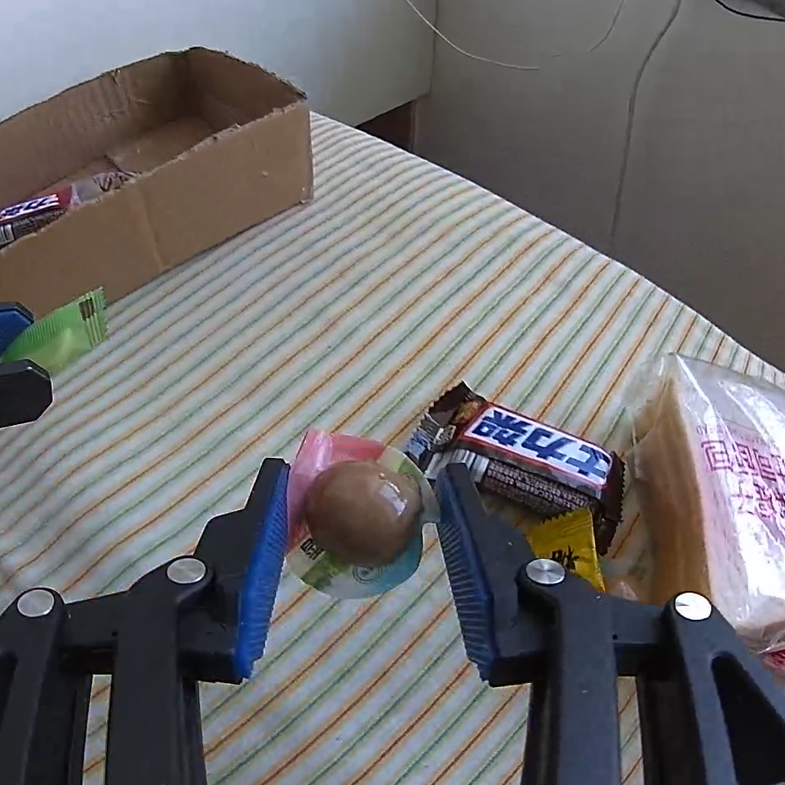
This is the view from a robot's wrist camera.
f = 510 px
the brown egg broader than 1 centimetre yes
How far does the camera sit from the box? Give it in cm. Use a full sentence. The depth of the box is 34.4 centimetres.
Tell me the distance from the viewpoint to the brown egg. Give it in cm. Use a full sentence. Looking through the camera, the brown egg is about 11.4 centimetres away.
